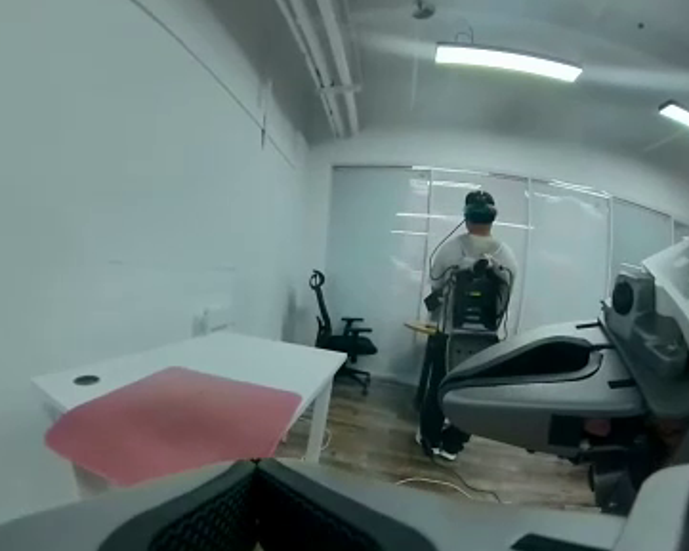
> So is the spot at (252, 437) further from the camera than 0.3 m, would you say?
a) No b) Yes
b
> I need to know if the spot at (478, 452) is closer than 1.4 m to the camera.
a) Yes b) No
b
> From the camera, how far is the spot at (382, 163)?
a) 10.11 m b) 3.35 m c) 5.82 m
b
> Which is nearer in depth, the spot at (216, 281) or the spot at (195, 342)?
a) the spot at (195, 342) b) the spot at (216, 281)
a
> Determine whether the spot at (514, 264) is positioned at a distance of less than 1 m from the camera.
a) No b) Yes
a
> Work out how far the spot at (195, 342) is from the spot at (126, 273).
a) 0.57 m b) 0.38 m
b
